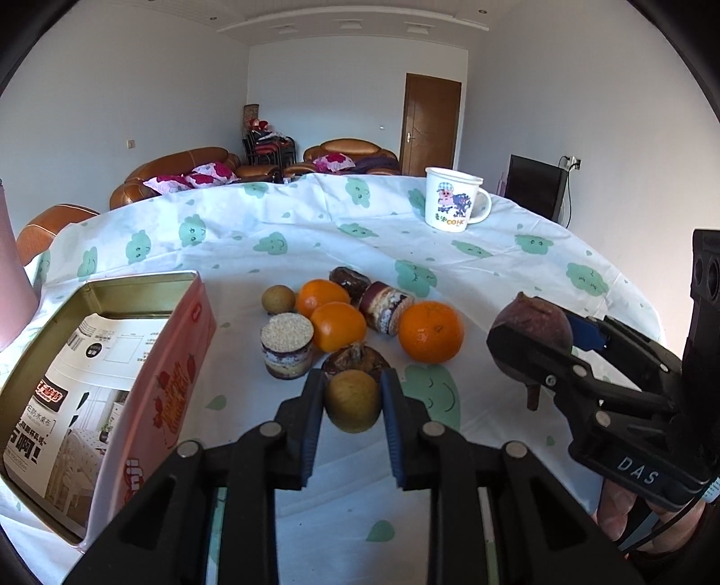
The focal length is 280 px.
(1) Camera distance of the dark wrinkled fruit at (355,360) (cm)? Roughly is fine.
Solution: 16cm.
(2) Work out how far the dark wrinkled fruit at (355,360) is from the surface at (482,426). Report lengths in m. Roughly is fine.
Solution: 0.09m.
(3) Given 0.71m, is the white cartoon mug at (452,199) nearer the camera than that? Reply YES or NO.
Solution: YES.
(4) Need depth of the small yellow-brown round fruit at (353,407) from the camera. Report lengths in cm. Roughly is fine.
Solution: 10cm.
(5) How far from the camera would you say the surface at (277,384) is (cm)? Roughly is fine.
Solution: 17cm.
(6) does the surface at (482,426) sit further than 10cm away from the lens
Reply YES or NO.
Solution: YES.
